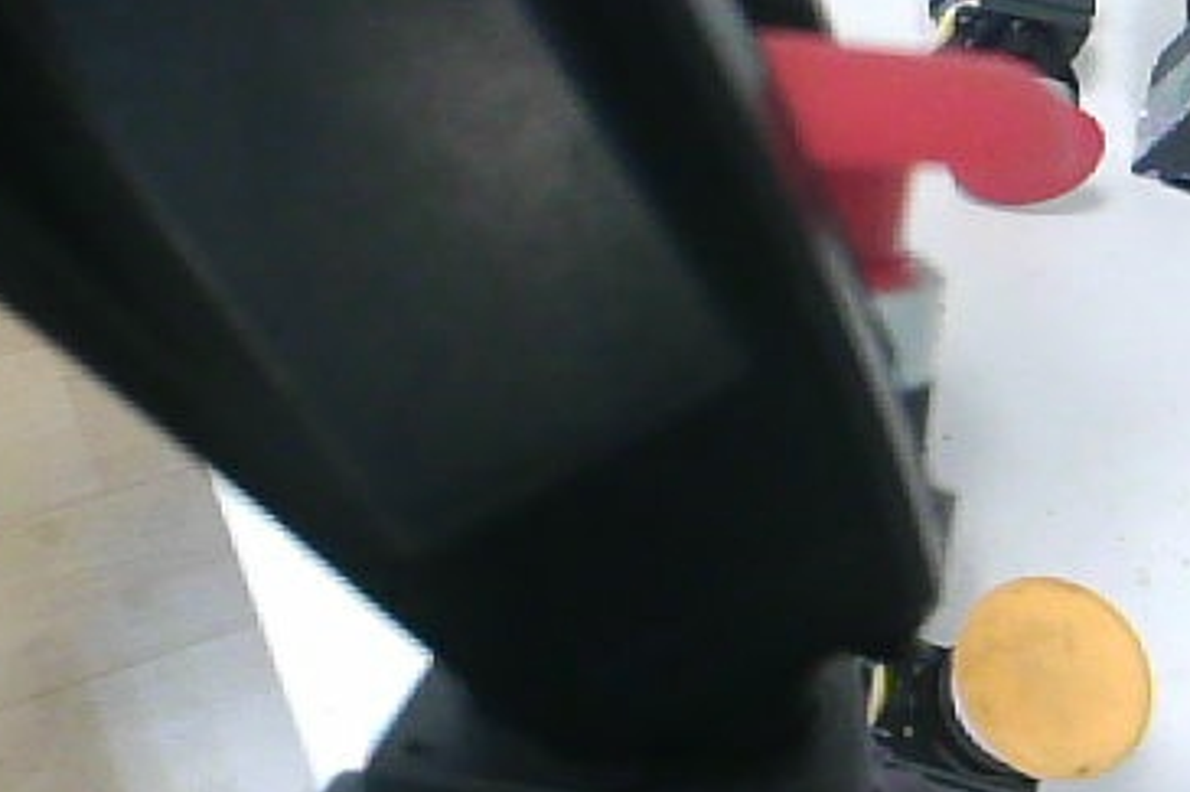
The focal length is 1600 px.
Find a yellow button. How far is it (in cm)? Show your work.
Position in the image: (1054, 669)
Endpoints: (1053, 578), (1053, 777)
Apparent span = 777 - 578 = 199 px
Real span ≈ 3.6 cm
Distance from the camera = focal length × real span / apparent span = 1600 × 3.6 / 199 = 28.9 cm
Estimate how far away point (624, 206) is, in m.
0.08
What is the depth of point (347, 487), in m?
0.08
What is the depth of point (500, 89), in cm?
7.4
